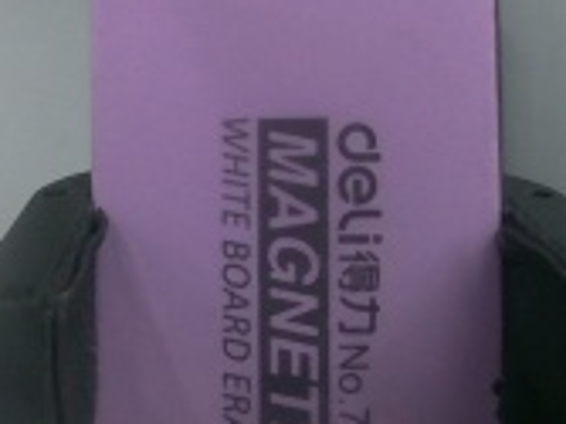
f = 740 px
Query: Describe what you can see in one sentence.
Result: A purple deli magnetic whiteboard eraser with dark printed lettering sits between my two black gripper fingers, against a plain grey background.
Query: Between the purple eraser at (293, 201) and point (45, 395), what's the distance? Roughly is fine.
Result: 0.04 metres
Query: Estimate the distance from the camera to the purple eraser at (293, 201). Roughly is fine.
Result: 0.09 metres
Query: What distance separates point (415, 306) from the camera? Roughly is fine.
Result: 0.09 metres
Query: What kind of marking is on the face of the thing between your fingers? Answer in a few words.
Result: Dark printed lettering, turned sideways
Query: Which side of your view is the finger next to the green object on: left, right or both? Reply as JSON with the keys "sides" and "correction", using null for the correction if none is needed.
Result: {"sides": "both", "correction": "The object between the fingers is purple, not green."}
